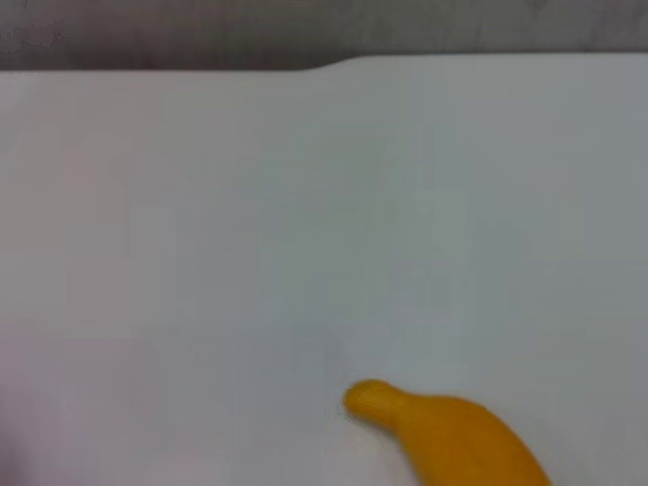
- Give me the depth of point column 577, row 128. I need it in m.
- I'd estimate 0.404 meters.
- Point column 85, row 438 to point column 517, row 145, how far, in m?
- Close to 0.299 meters.
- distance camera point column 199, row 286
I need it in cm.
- Looks like 32.7 centimeters.
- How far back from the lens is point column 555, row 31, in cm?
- I'd estimate 46.6 centimeters.
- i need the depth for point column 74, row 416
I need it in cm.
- 27.4 centimeters from the camera.
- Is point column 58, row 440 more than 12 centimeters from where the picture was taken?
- Yep
